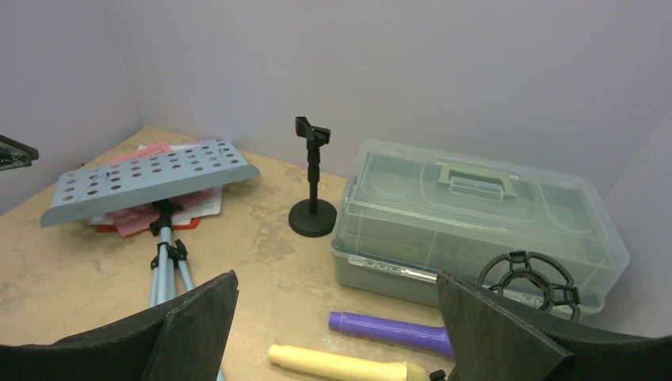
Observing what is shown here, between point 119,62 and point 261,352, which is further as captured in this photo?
point 119,62

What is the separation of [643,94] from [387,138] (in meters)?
0.449

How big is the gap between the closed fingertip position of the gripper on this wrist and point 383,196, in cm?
37.3

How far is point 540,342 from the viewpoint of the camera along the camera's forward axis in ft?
0.234

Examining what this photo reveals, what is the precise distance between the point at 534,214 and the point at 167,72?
90.3cm

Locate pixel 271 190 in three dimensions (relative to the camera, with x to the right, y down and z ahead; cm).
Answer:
(-17.0, -0.9, 83.0)

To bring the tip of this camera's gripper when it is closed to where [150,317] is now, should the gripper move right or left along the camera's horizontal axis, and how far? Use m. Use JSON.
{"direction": "left", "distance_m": 0.047}

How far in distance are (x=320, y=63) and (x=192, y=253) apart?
1.542 ft

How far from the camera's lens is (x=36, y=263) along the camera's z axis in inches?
25.24

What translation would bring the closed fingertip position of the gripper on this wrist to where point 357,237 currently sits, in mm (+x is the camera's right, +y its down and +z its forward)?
(27, 31, 388)

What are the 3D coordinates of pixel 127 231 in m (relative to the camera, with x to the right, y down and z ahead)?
(-0.440, 0.075, 0.697)

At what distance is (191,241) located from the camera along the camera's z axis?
700 mm

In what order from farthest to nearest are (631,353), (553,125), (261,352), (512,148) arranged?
(512,148)
(553,125)
(261,352)
(631,353)

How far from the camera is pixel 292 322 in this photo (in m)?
0.581

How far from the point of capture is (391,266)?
53.7 centimetres

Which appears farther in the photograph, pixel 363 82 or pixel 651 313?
pixel 363 82

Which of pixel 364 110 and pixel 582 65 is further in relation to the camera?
pixel 364 110

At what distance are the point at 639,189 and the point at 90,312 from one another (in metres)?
0.945

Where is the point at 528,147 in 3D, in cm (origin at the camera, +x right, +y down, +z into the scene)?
(36.8, -9.3, 67.5)

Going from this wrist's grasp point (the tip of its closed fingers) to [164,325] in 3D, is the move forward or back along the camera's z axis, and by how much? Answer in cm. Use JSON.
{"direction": "back", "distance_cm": 6.3}

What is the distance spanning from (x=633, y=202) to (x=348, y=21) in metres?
0.596

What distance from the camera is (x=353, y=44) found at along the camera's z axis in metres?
0.681

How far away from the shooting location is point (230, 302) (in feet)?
0.434

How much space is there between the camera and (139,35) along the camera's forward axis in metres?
0.849

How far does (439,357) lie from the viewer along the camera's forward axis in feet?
1.792

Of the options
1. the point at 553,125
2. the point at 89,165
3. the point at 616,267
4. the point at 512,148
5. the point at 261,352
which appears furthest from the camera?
the point at 89,165

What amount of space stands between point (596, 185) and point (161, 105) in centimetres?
108.2
